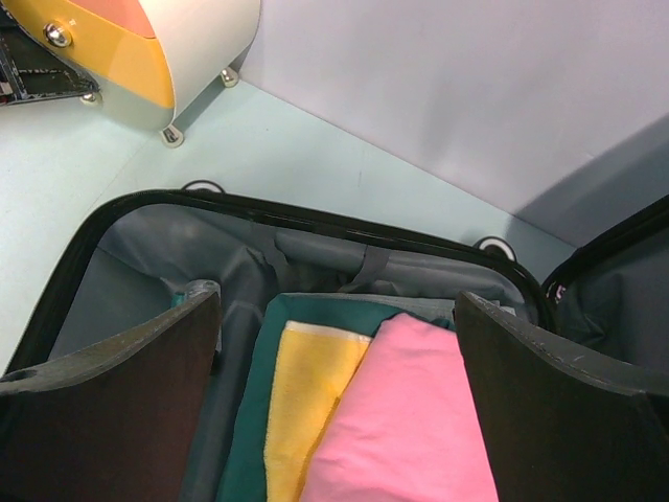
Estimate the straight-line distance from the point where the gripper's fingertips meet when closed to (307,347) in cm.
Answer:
19.9

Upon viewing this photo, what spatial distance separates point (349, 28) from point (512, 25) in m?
0.168

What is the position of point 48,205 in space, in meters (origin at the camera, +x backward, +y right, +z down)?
(-0.457, -0.329, -0.055)

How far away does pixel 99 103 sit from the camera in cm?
45.9

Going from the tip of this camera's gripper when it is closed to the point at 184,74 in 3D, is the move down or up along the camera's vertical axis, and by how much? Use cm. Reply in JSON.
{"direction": "up", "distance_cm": 19.5}

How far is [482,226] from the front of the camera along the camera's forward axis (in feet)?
1.736

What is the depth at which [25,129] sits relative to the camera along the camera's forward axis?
0.492m

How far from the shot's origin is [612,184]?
17.33 inches

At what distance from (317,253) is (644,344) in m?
0.270

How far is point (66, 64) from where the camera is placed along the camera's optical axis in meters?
0.416

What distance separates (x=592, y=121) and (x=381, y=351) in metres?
0.305

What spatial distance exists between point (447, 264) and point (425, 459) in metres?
0.170

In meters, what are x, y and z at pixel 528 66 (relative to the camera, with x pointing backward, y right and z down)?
(-0.382, 0.178, -0.177)

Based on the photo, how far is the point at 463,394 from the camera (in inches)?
13.01

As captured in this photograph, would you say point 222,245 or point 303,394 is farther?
point 222,245

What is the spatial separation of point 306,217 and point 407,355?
14.9cm

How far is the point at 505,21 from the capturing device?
36.0 cm

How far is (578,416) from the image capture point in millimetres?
73

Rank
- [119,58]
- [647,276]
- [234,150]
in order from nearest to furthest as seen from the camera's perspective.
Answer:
[647,276], [119,58], [234,150]

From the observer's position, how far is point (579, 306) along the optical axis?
1.210 feet

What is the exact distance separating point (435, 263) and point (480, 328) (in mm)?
267

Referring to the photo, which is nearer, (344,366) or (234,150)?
(344,366)

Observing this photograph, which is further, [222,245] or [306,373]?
[222,245]

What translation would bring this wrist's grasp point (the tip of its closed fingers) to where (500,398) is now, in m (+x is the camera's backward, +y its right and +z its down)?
(0.041, 0.044, 0.022)

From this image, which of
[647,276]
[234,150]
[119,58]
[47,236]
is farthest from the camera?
[234,150]

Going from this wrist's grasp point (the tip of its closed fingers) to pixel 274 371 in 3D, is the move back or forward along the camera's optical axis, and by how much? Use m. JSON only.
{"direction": "forward", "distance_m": 0.181}

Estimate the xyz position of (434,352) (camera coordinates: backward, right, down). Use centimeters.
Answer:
(-35.2, 8.2, 8.5)
